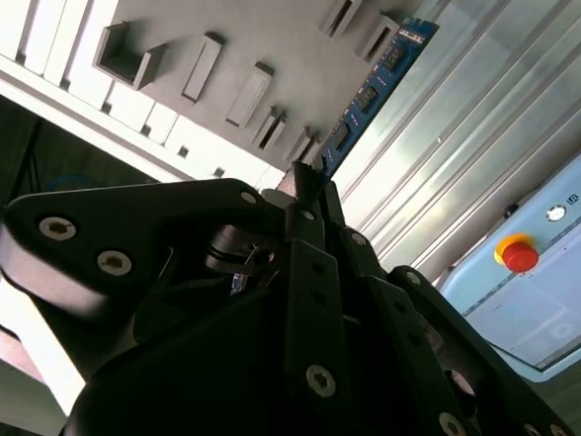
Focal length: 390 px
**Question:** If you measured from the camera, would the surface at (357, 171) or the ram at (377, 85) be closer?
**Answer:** The ram at (377, 85)

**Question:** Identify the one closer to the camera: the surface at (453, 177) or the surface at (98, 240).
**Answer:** The surface at (98, 240)

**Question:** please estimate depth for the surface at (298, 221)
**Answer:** Approximately 119 mm

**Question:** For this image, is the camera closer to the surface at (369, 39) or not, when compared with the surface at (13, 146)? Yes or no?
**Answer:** Yes

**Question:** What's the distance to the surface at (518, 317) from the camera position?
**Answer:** Approximately 437 mm

